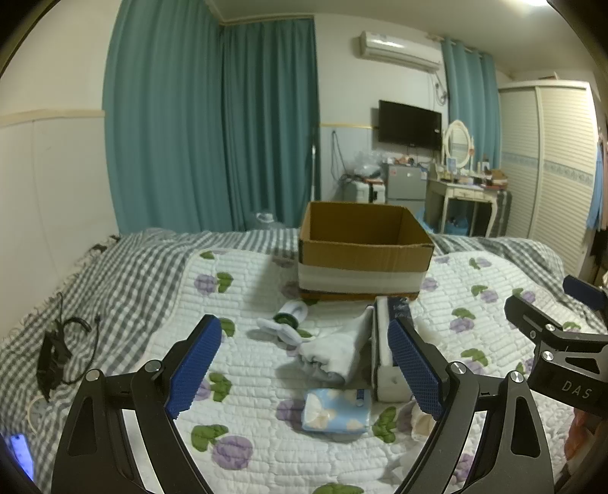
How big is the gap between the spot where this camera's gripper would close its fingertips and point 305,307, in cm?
23.7

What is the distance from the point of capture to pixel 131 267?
34.2cm

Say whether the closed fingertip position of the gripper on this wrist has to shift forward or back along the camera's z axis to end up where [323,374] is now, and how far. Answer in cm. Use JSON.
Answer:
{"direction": "forward", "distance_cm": 10.8}

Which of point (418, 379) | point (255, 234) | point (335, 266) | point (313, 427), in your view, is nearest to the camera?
point (418, 379)

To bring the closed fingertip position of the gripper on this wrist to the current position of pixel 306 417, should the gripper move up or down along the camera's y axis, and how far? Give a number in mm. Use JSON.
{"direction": "down", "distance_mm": 138}

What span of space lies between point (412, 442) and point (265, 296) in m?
0.31

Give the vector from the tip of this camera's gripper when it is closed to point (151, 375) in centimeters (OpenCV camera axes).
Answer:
(-5.3, 0.8, -6.8)

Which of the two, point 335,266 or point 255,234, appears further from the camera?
point 255,234

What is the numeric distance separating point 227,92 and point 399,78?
1.66 metres

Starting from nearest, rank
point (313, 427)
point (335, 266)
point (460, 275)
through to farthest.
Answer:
1. point (313, 427)
2. point (335, 266)
3. point (460, 275)

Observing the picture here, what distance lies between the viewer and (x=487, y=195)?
1698 millimetres

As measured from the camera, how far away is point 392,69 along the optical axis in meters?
1.63

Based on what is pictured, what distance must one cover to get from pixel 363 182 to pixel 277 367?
5.906ft

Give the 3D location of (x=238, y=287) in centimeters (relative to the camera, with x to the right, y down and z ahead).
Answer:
(-11.0, 5.6, 39.4)

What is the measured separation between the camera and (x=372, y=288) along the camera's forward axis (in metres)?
0.36

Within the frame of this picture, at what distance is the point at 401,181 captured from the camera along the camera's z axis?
1790 millimetres

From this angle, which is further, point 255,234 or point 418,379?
point 255,234

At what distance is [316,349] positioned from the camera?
0.817ft

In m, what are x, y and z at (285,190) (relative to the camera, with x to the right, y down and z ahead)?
(-0.152, -0.623, 2.167)

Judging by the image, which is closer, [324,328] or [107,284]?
[324,328]

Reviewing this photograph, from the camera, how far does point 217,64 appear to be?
1453mm

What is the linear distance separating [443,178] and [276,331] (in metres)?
2.19

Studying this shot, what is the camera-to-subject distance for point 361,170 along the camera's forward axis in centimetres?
177.3

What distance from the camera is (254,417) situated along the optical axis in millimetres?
218

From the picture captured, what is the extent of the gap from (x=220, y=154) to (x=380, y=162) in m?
1.39

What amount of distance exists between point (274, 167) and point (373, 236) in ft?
6.01

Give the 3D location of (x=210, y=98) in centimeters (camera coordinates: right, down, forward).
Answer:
(-73.5, -126.4, 146.4)
